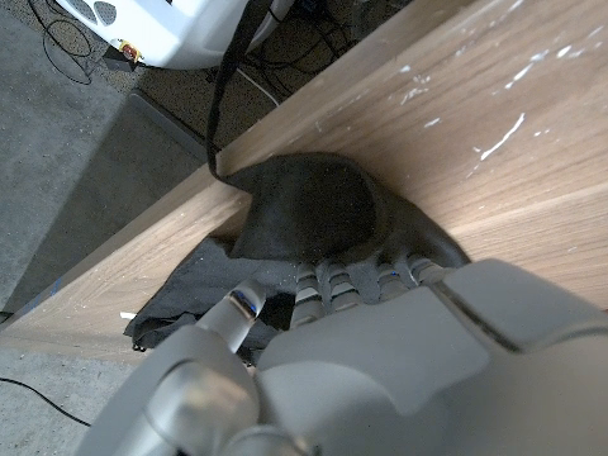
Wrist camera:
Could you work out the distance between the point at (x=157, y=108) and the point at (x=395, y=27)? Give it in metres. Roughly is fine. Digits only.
1.33
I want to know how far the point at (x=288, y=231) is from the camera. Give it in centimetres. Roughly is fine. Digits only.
14
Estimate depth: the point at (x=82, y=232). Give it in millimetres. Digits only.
930
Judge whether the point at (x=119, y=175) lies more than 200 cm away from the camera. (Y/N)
N
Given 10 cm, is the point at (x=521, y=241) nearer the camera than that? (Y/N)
N
